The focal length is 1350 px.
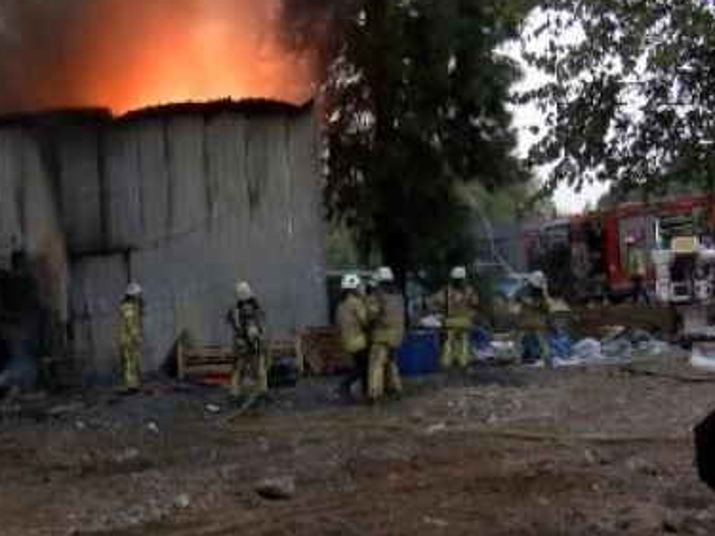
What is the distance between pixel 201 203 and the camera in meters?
18.2

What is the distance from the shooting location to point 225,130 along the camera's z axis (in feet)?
60.4

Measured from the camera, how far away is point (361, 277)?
49.9 feet

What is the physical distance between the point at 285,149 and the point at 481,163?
453 cm

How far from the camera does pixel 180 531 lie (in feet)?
23.5

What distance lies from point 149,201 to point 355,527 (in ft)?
38.4

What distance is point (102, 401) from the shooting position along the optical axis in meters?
14.5

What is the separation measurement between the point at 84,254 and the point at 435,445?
8.96 m

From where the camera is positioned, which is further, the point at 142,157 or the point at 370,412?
the point at 142,157

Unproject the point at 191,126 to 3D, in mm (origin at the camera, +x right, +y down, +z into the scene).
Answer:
(-2258, -1921, 18298)

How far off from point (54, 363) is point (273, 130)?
14.4 ft

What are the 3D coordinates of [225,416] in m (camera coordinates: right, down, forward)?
(-1.30, 1.47, 13.44)

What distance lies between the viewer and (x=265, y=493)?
8226 mm

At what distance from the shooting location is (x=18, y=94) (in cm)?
1922

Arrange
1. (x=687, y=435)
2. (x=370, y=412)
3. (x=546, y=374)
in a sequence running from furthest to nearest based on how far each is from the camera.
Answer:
(x=546, y=374) → (x=370, y=412) → (x=687, y=435)

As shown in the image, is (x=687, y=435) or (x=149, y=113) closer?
(x=687, y=435)

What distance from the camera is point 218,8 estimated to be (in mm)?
20331

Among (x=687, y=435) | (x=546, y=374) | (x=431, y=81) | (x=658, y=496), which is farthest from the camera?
(x=431, y=81)

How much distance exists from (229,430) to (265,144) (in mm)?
7064

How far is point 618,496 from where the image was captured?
766cm

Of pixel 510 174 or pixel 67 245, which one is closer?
pixel 67 245

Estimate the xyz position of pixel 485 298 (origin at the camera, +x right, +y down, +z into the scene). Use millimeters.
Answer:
(2244, 532, 24221)

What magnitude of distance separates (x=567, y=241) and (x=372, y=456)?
23222mm
